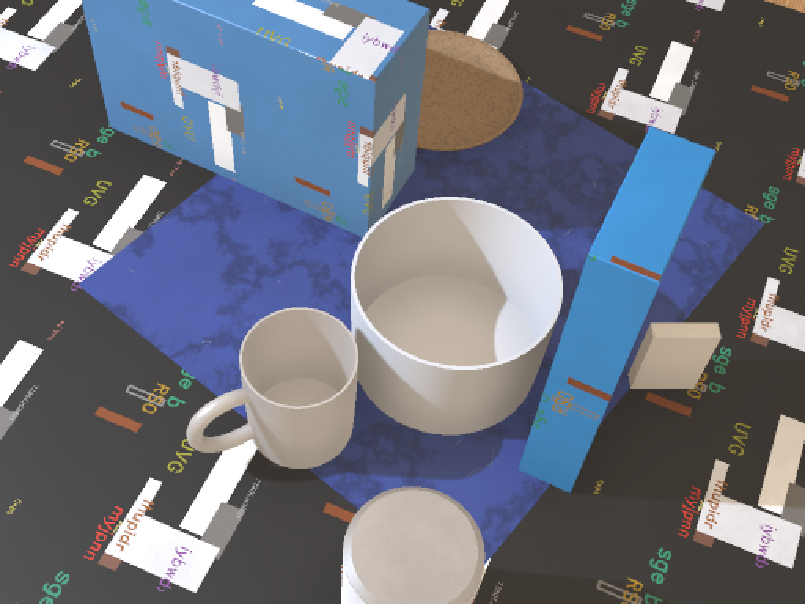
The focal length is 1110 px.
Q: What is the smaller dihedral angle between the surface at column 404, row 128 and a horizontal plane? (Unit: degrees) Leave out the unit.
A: 90
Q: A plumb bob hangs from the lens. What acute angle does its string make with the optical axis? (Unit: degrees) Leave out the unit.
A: 35
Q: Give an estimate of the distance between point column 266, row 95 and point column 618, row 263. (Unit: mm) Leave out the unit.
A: 321
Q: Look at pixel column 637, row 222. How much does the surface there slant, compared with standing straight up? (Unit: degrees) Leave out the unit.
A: 90
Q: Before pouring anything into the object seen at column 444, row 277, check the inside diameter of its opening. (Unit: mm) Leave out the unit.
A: 130
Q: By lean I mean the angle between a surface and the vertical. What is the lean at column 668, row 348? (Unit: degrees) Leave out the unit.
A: 0
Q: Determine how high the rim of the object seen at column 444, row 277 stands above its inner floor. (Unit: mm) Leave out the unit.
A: 82
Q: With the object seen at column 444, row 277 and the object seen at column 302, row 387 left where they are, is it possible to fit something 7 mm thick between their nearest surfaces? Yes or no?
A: yes
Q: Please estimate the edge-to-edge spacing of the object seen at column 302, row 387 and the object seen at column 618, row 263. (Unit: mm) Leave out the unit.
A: 110
